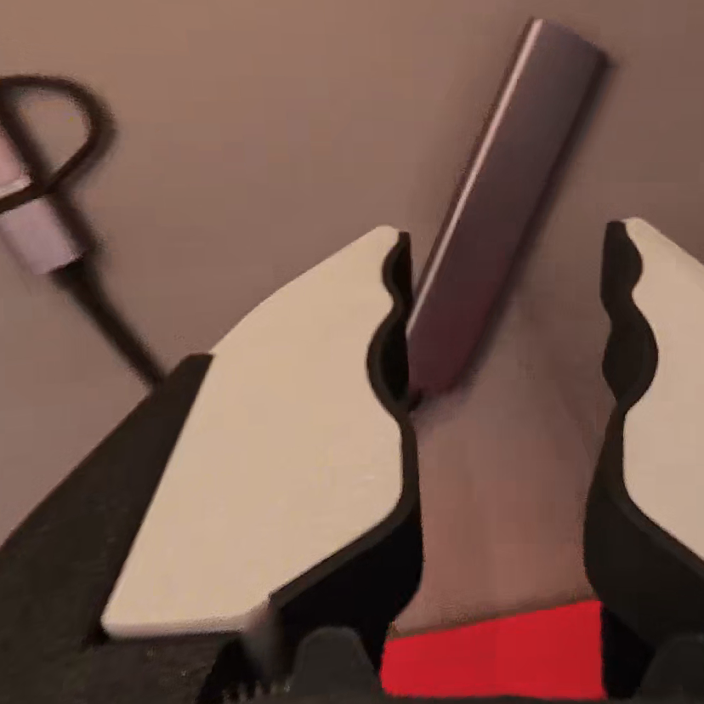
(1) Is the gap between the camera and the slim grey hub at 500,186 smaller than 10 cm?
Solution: No
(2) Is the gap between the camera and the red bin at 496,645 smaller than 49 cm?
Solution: Yes
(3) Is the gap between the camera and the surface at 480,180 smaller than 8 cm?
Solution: No
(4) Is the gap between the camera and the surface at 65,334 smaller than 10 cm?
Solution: No
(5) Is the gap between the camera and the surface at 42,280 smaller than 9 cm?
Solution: No
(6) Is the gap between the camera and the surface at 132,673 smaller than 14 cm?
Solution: Yes
